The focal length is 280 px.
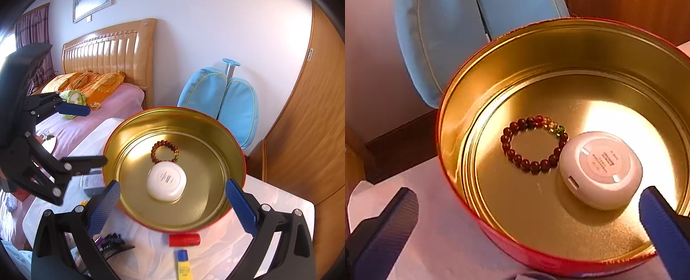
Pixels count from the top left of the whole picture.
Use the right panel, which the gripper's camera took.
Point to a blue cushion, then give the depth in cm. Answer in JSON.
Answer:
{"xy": [457, 6], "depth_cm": 55.6}

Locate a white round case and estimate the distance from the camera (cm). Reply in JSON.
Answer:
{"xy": [600, 170], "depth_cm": 24.4}

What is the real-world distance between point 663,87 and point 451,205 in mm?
283

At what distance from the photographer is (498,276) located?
231 millimetres

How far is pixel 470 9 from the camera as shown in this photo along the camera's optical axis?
1.905 feet

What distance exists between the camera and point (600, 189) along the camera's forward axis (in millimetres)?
235

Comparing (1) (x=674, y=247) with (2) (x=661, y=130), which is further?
(2) (x=661, y=130)

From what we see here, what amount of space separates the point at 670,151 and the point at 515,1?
0.516 metres

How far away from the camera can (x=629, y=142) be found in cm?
29.3

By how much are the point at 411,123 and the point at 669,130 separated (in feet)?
3.754

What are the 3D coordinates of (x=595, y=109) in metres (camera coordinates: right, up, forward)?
(0.095, 0.036, 0.324)

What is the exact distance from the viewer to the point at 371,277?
0.072m

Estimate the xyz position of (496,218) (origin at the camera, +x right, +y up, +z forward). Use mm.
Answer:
(-20, -75, 259)

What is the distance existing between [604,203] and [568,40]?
19.7 centimetres

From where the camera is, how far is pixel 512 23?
0.644 meters

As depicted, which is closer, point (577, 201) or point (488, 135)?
point (577, 201)

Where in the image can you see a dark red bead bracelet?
(534, 143)

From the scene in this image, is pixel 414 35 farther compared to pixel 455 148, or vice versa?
pixel 414 35

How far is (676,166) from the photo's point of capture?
0.266m

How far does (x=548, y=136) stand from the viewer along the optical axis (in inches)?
12.12
